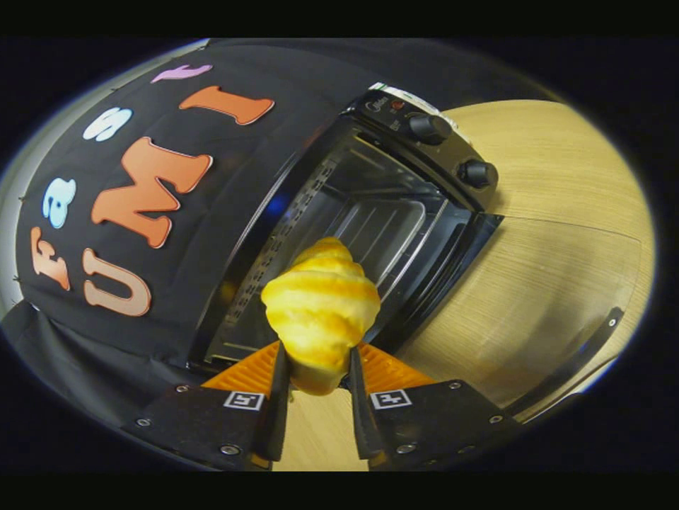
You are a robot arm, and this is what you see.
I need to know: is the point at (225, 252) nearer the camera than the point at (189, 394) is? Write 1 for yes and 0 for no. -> 0
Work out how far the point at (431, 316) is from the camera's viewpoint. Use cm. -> 22.8
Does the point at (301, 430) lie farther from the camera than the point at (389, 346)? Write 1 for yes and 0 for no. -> 1
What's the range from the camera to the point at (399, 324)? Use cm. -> 21.9
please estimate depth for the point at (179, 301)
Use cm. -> 53.8
